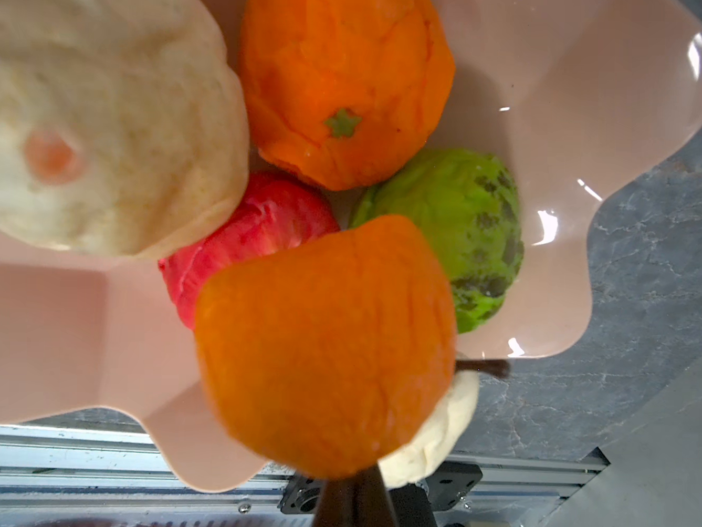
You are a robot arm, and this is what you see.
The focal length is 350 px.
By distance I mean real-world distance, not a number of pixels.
<question>Judging from the image, how far is the spot at (496, 460) from the spot at (106, 44)? A rough figure will do.</question>
<answer>roughly 43 centimeters</answer>
<question>Find the distance between the spot at (542, 172) and the camera. A rough figure will do.</question>
<answer>roughly 15 centimeters</answer>
<question>Check which of the spot at (345, 456) and the spot at (496, 460) is farther from the camera.</question>
<answer>the spot at (496, 460)</answer>
<question>How far away does the spot at (574, 409) sit from the point where this was shot? A rough figure will do.</question>
<answer>roughly 35 centimeters</answer>
<question>Now determine: the spot at (557, 521) or the spot at (106, 44), which is farther from the camera?</question>
<answer>the spot at (557, 521)</answer>
<question>How far is the spot at (285, 181) from me, looking through this camera? A rough figure will do.</question>
<answer>roughly 12 centimeters</answer>
<question>How long would a straight line from the spot at (557, 521) to the spot at (285, 181) be? A rough figure will do.</question>
<answer>roughly 60 centimeters</answer>
<question>I need the actual distance from the spot at (542, 172) to the spot at (345, 456), not the on-screen one. A rough figure will do.</question>
<answer>roughly 14 centimeters</answer>
